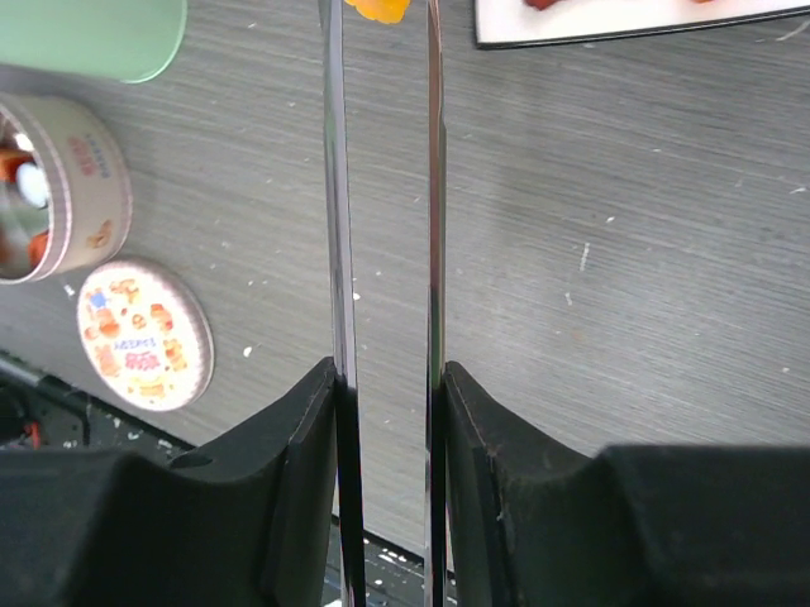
Say someone nudges the printed bakery lid straight away from the middle of the picture. Would it slide left or right?

left

Would nudging the camera rightward bring the printed bakery lid closer to the middle of the view?

no

